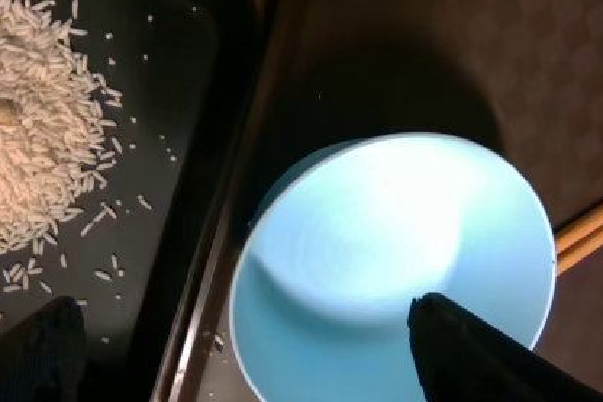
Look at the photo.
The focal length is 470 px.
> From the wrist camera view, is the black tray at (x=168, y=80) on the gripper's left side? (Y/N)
Y
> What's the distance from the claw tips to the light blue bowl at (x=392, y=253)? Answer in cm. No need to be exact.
13 cm
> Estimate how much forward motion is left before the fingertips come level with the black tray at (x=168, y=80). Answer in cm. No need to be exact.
10 cm
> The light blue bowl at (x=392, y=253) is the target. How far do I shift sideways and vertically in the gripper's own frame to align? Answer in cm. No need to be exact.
7 cm to the right; 6 cm down
